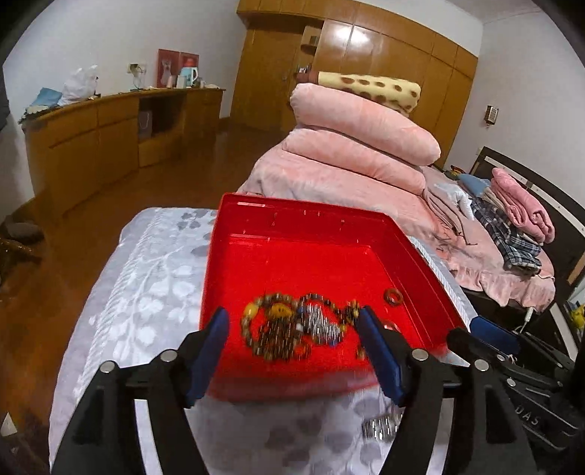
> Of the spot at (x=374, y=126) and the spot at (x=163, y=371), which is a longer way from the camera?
The spot at (x=374, y=126).
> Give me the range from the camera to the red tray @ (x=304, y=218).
12.7 in.
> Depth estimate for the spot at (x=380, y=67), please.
91.2 in.
